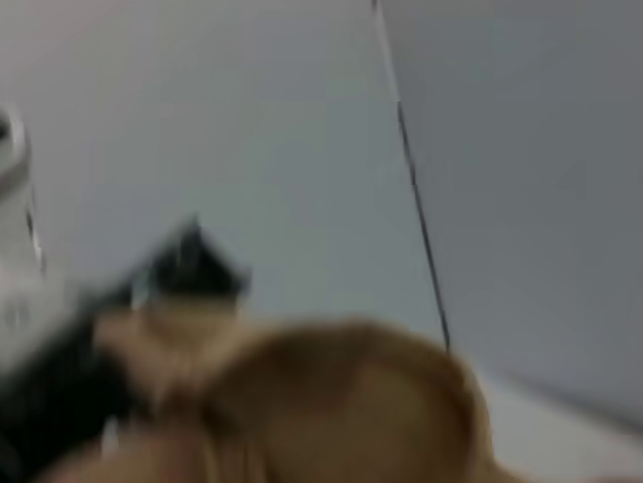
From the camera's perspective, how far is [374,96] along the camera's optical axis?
85.0cm

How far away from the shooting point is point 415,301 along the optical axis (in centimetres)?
88.6

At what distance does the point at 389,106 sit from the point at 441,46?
109mm

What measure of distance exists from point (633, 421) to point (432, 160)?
1.055 feet

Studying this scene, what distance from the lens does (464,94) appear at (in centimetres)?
75.3

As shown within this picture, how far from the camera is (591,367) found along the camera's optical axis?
700 mm

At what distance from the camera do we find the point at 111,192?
30.41 inches

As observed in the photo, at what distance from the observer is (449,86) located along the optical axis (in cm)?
77.1

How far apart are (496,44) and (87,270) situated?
17.18 inches

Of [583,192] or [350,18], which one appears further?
[350,18]

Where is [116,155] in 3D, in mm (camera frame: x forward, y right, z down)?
(771, -198, -83)

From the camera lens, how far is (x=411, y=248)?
878 millimetres

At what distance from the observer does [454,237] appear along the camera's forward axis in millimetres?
830

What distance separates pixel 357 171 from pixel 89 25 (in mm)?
303

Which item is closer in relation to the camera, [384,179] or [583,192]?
[583,192]

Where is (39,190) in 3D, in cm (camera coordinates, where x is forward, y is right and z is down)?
(75.1, -26.5, -4.8)
